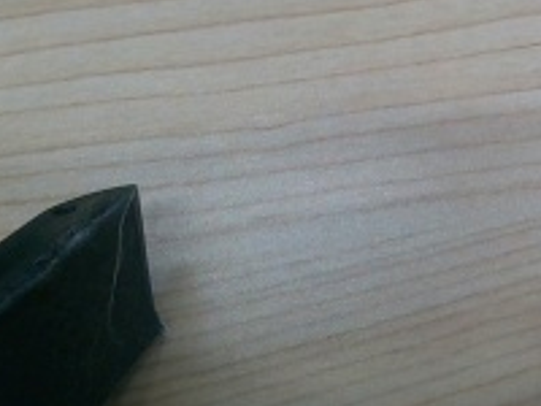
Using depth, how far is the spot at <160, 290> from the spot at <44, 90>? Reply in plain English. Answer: Around 5 cm, point to point.
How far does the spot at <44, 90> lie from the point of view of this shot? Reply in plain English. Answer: 13 cm, roughly.
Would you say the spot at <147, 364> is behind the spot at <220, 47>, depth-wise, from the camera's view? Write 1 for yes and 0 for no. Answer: 0
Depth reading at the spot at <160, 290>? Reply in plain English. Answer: The spot at <160, 290> sits about 11 cm away.
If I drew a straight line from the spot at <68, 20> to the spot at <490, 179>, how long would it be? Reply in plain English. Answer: Roughly 9 cm in a straight line.
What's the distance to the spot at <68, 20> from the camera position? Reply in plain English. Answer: Estimated at 13 cm.
